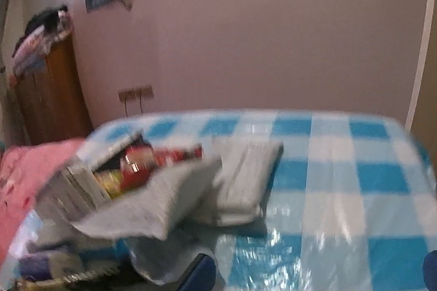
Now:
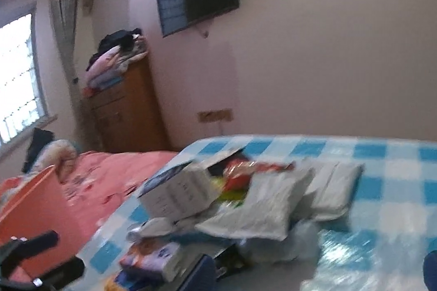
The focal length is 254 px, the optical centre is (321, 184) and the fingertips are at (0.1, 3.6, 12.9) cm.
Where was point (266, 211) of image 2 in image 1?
[151, 207]
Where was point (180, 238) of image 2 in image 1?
[66, 243]
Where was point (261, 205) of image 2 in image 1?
[148, 200]
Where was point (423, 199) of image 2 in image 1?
[357, 186]
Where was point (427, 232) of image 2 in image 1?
[366, 229]
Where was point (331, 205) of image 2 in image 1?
[241, 201]
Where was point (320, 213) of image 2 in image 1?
[227, 212]
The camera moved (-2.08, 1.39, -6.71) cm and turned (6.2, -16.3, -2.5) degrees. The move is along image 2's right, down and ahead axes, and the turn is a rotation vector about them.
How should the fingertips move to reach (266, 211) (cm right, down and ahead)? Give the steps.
In image 1: (151, 207)
Lens distortion: too large to triangulate
Depth ≈ 23.2 cm
Right of the camera = (x - centre x) * depth / focal length = (266 - 321) * 23.2 / 254 = -5.0 cm
Down from the camera = (y - centre y) * depth / focal length = (211 - 184) * 23.2 / 254 = 2.5 cm
From the fingertips = (right, down, depth) - fingertips = (-5.0, 2.5, 23.2) - (0.1, 3.6, 12.9) = (-5.1, -1.1, 10.3) cm
Between the fingers? no
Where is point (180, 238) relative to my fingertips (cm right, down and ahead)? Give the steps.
In image 1: (66, 243)
Lens distortion: too large to triangulate
Depth ≈ 28.2 cm
Right of the camera ≈ -17.9 cm
Down from the camera ≈ 6.9 cm
From the fingertips = (right, down, depth) - fingertips = (-17.9, 6.9, 28.2) - (0.1, 3.6, 12.9) = (-18.0, 3.3, 15.3) cm
Between the fingers? no
